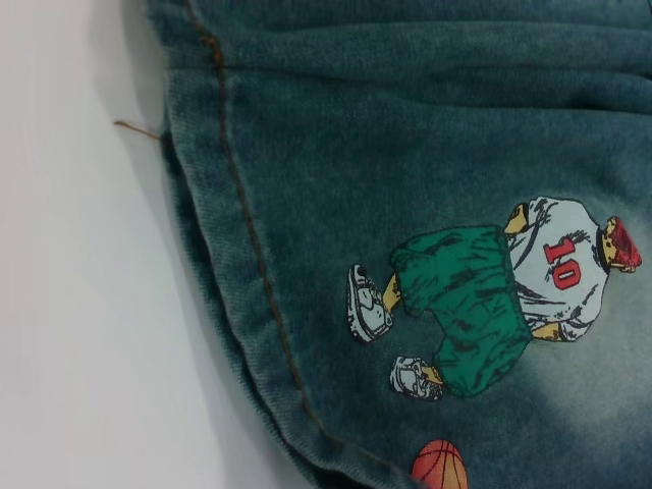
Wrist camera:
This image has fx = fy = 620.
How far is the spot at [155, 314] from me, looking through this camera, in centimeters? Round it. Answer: 17 centimeters
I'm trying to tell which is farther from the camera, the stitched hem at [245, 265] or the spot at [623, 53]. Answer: The spot at [623, 53]
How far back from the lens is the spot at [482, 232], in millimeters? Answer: 240 millimeters
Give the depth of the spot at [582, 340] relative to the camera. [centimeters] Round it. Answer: 26 centimeters
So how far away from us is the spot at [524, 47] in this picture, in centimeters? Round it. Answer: 25 centimeters
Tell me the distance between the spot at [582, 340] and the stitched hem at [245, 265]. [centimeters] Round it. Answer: 16 centimeters
